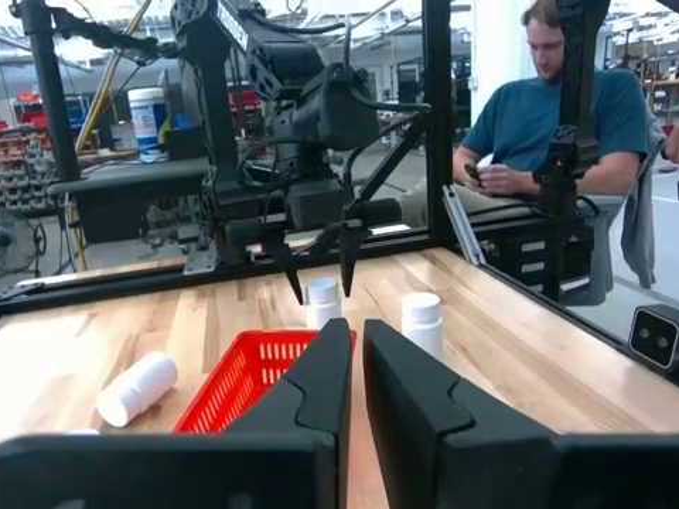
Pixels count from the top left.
Swiping the white cap at pixel 419,303 away from the gripper: right or left, from the camera's view? right
To measure how far the white cap at pixel 419,303 is from the gripper, holding the tape's zero end at the white cap at pixel 419,303, which way would the tape run as seen from the camera, left or right? left
